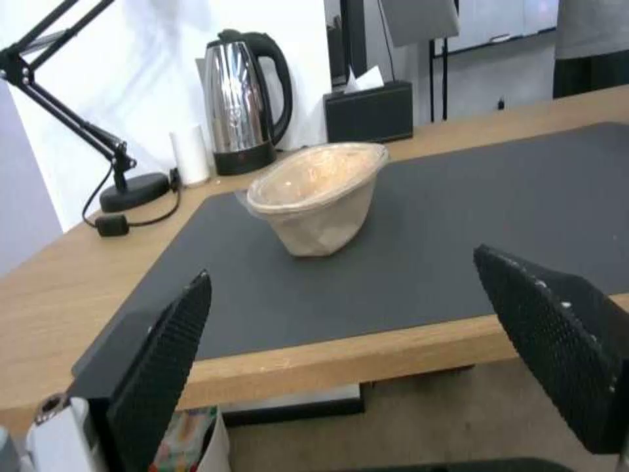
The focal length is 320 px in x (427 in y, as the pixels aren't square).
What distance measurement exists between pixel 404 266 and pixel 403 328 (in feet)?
0.243

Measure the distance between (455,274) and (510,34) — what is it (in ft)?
8.791

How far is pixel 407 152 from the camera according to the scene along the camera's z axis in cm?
67.3

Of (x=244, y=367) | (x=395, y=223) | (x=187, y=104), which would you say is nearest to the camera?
(x=244, y=367)

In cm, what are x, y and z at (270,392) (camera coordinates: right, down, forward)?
(-4.1, 10.7, 29.5)

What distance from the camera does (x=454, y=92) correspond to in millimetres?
2637

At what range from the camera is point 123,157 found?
0.694m

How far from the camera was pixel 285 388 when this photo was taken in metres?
0.295

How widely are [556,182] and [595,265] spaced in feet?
0.589

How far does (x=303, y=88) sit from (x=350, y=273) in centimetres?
58.7

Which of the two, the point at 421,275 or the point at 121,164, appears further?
the point at 121,164

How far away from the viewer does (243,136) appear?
0.758 metres

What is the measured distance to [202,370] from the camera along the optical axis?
0.297 meters

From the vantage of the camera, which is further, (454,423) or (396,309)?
(454,423)

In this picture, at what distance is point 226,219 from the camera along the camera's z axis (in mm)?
550

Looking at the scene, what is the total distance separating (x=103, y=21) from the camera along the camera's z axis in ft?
2.620

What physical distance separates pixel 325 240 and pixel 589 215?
30.1 centimetres

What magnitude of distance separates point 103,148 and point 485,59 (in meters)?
2.748

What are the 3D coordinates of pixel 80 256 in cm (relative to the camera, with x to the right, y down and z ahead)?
(-40.1, 2.3, 54.0)

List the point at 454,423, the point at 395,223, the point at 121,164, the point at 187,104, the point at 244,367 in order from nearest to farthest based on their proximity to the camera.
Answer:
the point at 244,367
the point at 395,223
the point at 121,164
the point at 187,104
the point at 454,423

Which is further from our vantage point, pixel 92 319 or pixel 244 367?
pixel 92 319

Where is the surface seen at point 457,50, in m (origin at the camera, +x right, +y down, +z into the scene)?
(1.092, -1.077, 2.411)

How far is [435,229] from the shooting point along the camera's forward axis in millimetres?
396
